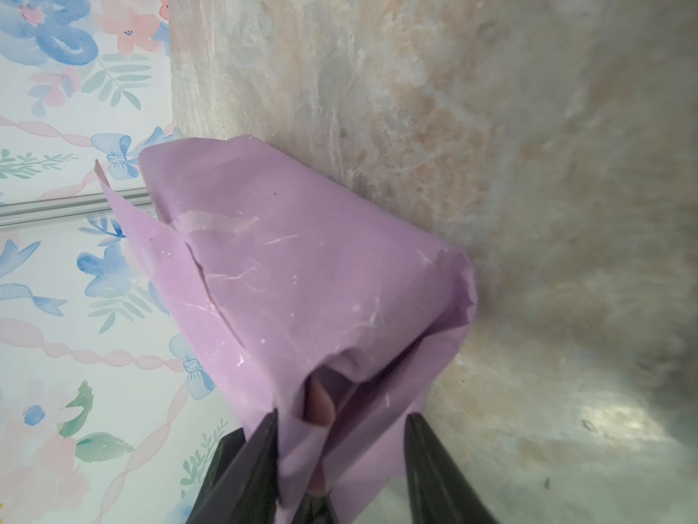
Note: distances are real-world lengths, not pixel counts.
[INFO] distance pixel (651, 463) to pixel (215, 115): 37.9 centimetres.
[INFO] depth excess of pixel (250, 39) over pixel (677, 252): 13.9 centimetres.
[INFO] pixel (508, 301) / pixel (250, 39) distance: 22.9 centimetres.
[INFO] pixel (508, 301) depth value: 10.3 centimetres.
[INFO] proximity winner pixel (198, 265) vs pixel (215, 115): Pixel (198, 265).
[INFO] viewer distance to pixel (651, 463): 8.2 centimetres.
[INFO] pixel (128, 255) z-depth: 66.4 centimetres.
